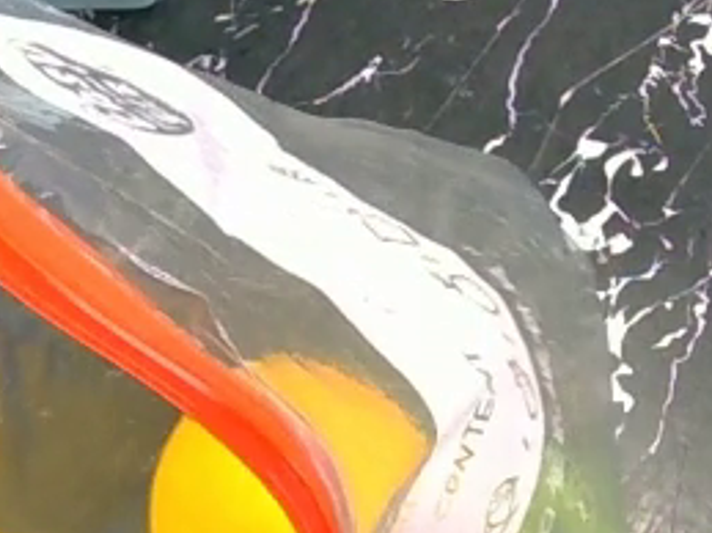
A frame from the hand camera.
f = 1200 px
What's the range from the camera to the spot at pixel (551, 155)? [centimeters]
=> Approximately 41.0 cm
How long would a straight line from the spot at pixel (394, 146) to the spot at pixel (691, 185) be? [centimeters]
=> Approximately 10.0 cm
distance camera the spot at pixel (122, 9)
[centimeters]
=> Approximately 42.6 cm
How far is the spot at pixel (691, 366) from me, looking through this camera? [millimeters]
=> Approximately 392 mm
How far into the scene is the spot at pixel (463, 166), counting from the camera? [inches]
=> Approximately 16.1 in
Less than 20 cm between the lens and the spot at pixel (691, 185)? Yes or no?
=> No
